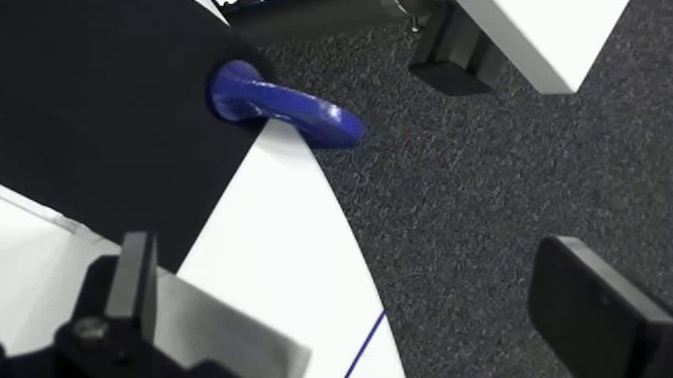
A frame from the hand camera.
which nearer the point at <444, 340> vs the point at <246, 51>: the point at <246, 51>
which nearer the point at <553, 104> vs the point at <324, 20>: the point at <324, 20>
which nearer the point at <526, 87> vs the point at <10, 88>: the point at <10, 88>
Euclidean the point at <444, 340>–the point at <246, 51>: 121 centimetres
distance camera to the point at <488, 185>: 148 centimetres
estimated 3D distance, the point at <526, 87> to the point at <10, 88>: 135 centimetres
